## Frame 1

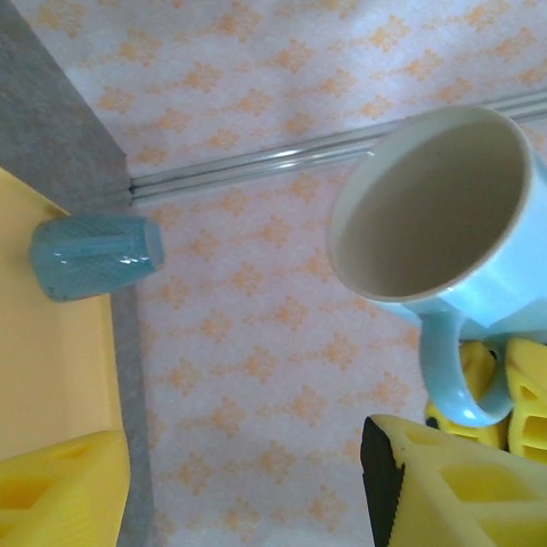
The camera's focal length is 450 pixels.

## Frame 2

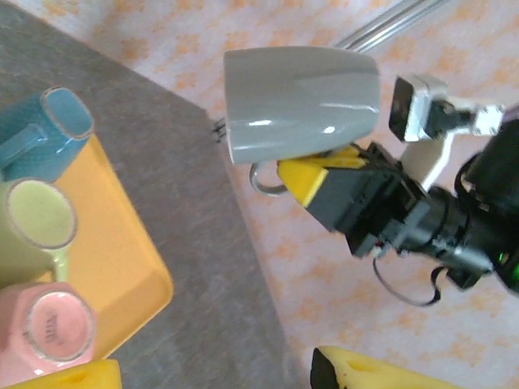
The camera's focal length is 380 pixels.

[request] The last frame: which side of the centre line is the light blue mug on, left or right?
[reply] left
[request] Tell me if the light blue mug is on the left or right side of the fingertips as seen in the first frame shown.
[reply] right
